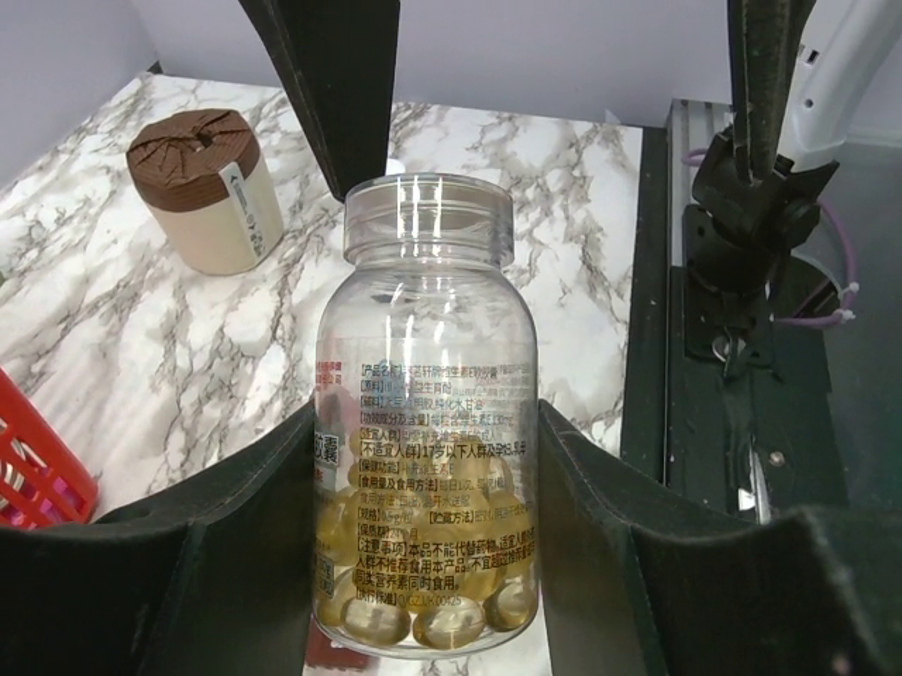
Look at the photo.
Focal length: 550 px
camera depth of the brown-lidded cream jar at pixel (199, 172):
17.8 inches
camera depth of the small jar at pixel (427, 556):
4.0 inches
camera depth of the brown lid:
18.1 inches
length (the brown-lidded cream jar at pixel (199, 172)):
5.9 inches
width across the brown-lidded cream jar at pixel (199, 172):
4.1 inches
